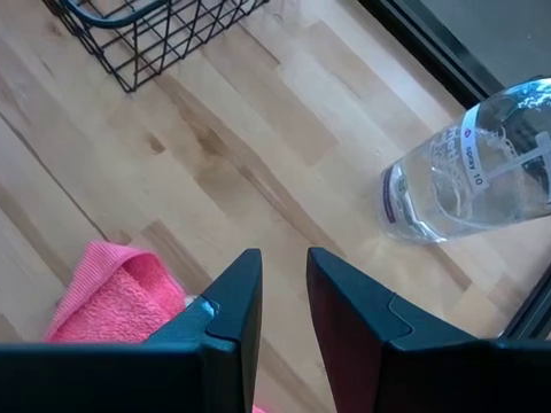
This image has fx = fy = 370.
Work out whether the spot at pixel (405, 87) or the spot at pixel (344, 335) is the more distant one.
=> The spot at pixel (405, 87).
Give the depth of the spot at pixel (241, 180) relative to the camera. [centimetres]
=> Around 33.5 cm.
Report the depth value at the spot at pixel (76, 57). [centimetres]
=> Around 32.9 cm.
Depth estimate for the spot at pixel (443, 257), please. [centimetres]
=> Around 35.9 cm.
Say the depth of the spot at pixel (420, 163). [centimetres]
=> Around 29.2 cm.
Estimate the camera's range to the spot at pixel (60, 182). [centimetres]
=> Around 29.9 cm.
